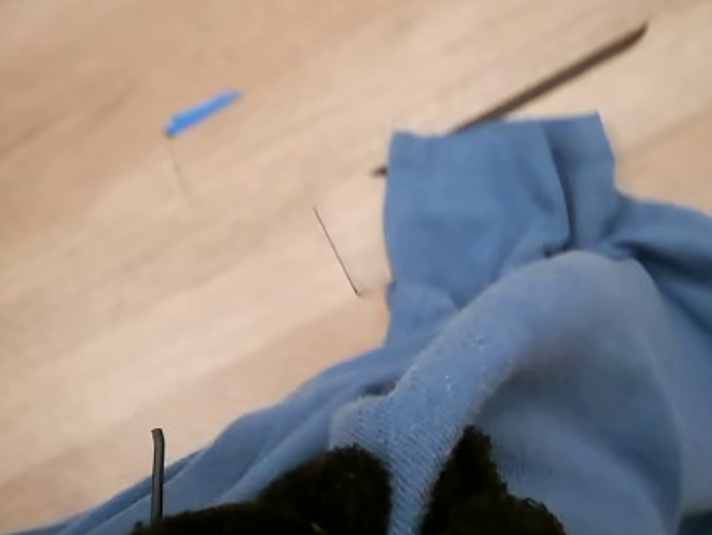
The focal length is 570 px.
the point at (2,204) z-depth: 51.4 centimetres.
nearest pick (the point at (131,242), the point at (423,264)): The point at (423,264).
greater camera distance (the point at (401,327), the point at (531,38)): The point at (531,38).
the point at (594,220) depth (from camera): 32.5 centimetres.
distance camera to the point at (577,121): 37.1 centimetres.
